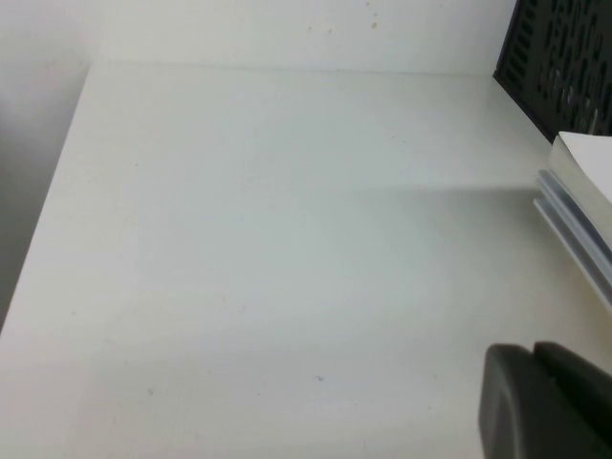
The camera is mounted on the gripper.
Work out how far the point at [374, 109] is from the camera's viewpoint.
552mm
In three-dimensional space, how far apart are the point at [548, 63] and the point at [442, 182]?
181mm
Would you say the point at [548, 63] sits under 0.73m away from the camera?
yes
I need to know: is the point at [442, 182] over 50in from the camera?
no
